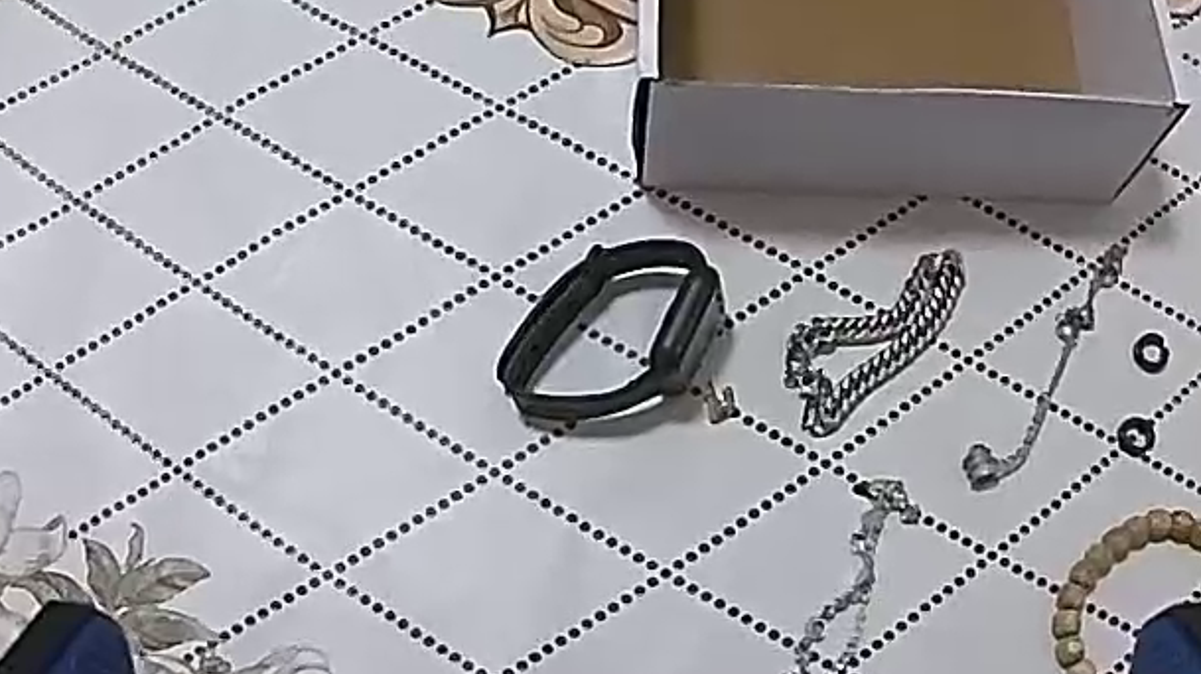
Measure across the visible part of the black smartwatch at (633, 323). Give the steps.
Actual span ≈ 7.5 cm
Edges: (498, 368), (721, 294)
Apparent span = √((721 - 498)² + (368 - 294)²) = 235 px
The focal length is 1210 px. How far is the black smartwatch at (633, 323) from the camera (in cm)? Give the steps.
Distance = focal length × actual span / apparent span = 1210 × 7.5 / 235 = 38.6 cm
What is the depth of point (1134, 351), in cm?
40.4
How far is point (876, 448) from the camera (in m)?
0.390
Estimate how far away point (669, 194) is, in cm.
42.7
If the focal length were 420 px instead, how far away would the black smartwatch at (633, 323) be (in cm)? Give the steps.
Distance = focal length × actual span / apparent span = 420 × 7.5 / 235 = 13.4 cm
